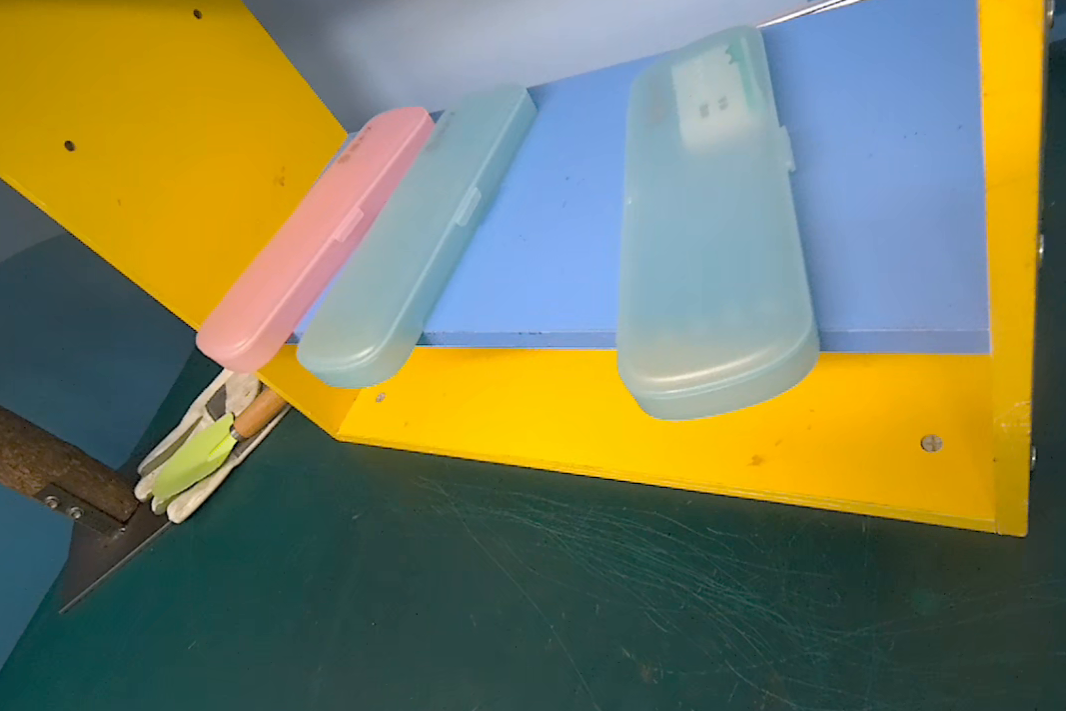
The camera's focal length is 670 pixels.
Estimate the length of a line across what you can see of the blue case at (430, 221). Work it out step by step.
Actual span ~ 21.6 cm
Opposite edges: (330, 384), (515, 86)
Span in the image = sqrt((515 - 330)**2 + (384 - 86)**2) = 351 px
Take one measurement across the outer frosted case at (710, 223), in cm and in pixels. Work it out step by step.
Actual span ~ 7.6 cm
Opposite edges: (621, 236), (794, 212)
Span in the image = sqrt((794 - 621)**2 + (236 - 212)**2) = 175 px
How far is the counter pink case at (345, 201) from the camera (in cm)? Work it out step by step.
Actual span ~ 21.8 cm
Opposite edges: (220, 363), (419, 107)
Span in the image = sqrt((419 - 220)**2 + (363 - 107)**2) = 324 px
Distance from the camera = focal length * actual span / span in the image = 670 * 21.8 / 324 = 45.1 cm
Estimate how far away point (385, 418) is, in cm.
56.5
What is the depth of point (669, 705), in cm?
34.3
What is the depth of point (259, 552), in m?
0.555
